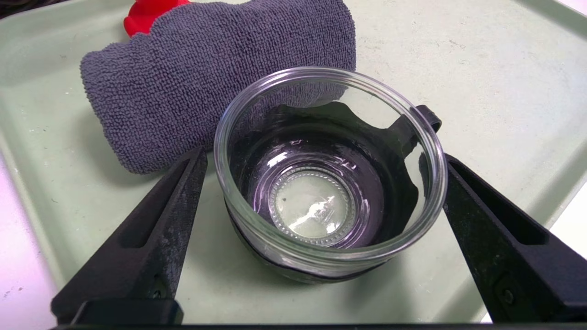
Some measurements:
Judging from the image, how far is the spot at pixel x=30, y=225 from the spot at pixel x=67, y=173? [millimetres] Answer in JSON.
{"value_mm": 25}
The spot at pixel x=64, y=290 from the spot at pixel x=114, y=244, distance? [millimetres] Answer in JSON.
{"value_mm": 13}
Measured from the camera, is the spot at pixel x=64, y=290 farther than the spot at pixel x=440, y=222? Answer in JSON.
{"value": false}
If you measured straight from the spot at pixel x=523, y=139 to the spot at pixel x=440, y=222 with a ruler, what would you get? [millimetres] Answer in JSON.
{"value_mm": 87}
